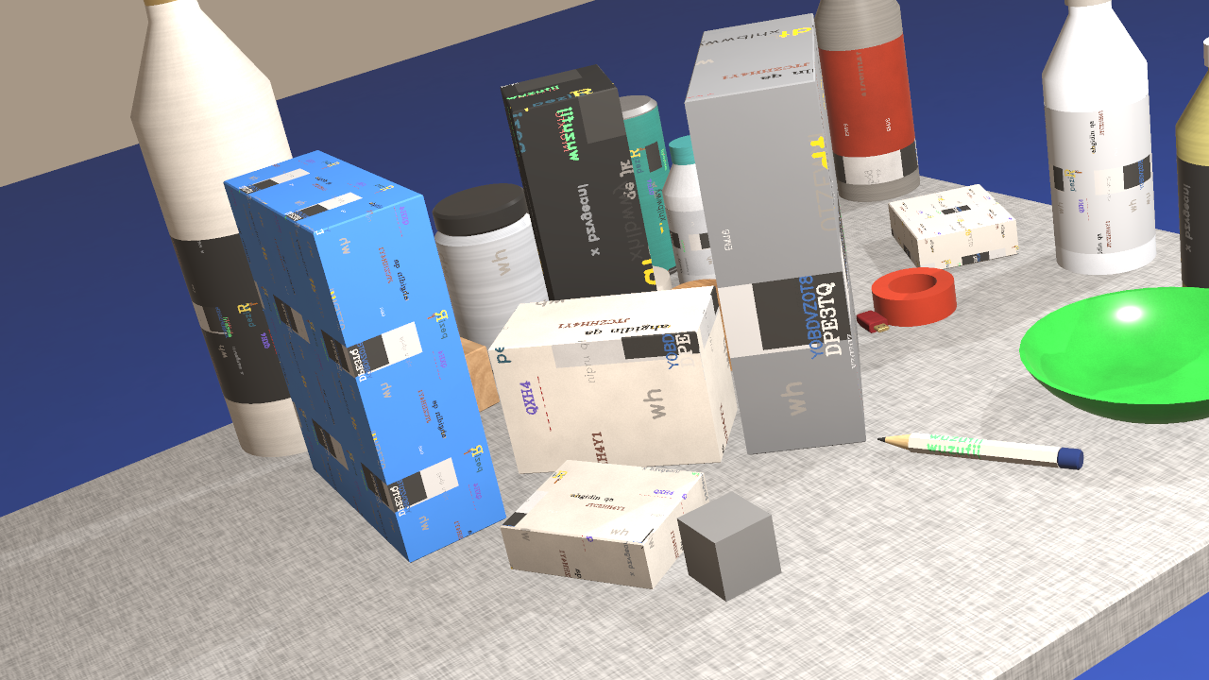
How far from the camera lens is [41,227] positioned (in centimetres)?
437.6

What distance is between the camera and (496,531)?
816 mm

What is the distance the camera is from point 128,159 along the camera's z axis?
498.6 centimetres

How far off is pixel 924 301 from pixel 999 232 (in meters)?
0.113

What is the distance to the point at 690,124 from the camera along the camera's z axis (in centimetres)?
76.0

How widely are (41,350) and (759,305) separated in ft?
9.494

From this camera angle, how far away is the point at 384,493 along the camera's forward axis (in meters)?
0.793

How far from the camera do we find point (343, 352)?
76.0cm

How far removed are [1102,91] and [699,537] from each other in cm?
42.2

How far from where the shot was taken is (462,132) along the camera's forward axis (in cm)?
441.3

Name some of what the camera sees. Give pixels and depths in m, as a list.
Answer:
- box (604,522): 0.747 m

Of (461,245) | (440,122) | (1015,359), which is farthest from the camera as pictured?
(440,122)

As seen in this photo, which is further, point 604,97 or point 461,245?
point 461,245

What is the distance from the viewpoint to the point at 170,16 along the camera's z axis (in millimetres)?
873

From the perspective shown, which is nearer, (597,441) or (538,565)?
(538,565)

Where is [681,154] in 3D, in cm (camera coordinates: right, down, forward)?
(5.5, -13.3, 104.2)

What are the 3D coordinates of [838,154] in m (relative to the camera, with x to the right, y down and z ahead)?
(0.190, -0.151, 1.185)

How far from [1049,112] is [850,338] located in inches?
10.22
